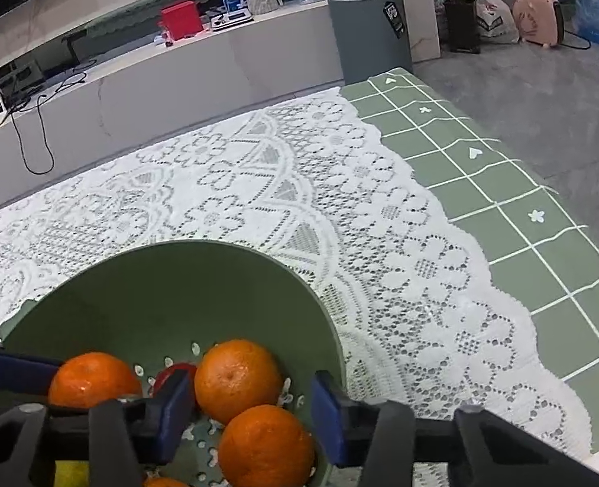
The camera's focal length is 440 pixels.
Question: i need the depth for pixel (8, 86)
Answer in feet. A rough figure will do.
Answer: 5 feet.

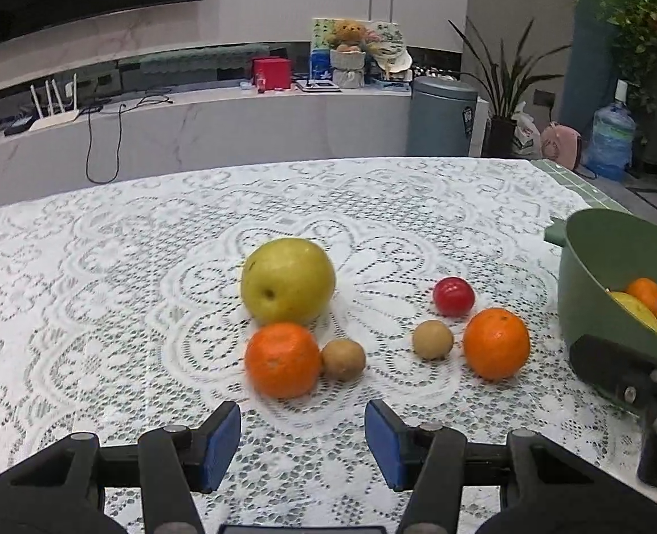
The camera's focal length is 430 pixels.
Question: i need the depth for pixel (184, 308)
Answer in feet. A rough figure will do.
Answer: 1 foot.

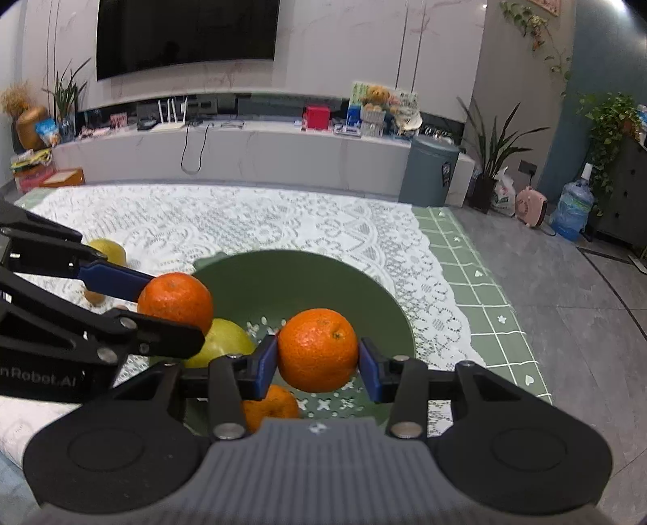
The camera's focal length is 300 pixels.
Question: i need the depth for pixel (414, 43)
Answer in feet. A rough figure will do.
Answer: 4 feet.

